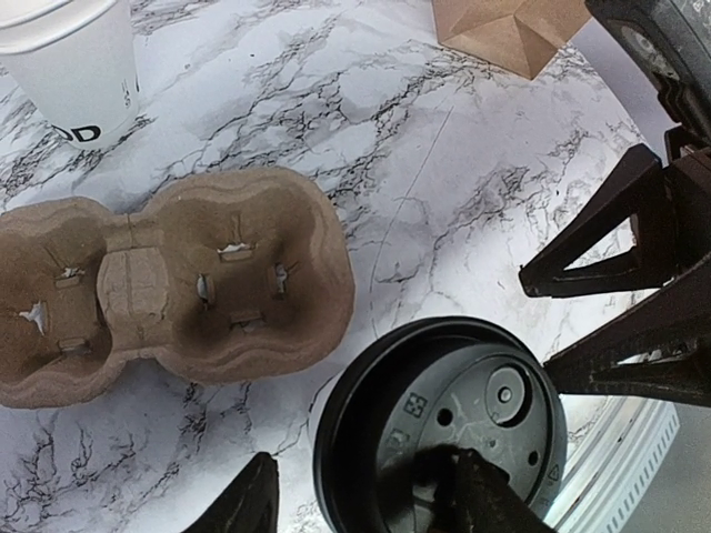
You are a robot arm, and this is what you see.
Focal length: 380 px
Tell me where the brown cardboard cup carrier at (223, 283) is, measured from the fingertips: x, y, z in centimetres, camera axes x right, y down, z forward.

(-8.0, -4.7, 11.2)

